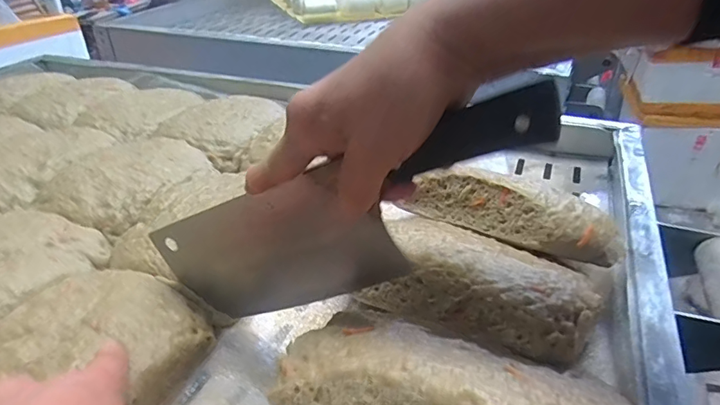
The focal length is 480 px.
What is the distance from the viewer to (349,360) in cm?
23.4

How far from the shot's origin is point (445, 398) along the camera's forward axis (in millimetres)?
207

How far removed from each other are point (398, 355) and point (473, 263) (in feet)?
0.30

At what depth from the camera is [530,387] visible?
0.22m

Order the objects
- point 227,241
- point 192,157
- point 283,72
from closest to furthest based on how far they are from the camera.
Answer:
1. point 227,241
2. point 192,157
3. point 283,72

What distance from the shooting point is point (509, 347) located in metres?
0.27

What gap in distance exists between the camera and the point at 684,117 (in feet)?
7.02

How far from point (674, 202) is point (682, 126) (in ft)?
1.31

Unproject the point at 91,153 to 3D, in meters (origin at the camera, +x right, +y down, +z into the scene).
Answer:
(-0.302, -0.055, 0.539)

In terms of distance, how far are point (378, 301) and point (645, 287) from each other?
0.19 meters

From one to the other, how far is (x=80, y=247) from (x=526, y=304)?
1.188 feet

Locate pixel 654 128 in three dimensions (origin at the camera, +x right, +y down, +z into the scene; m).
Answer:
(1.388, -0.347, 2.262)

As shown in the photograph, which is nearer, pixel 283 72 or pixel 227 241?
pixel 227 241

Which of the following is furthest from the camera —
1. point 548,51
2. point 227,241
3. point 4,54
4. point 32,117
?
point 4,54

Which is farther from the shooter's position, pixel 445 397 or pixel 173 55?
pixel 173 55

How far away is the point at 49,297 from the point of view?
34.7 centimetres

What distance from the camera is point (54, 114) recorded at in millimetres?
662

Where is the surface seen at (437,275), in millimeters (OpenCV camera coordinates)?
(49, 46, 301)

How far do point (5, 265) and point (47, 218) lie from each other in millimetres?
74

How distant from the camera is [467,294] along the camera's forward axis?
29.0 centimetres

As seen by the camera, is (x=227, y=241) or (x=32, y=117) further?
(x=32, y=117)

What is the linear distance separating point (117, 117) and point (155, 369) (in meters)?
0.44

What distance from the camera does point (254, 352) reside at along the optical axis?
34.5 cm
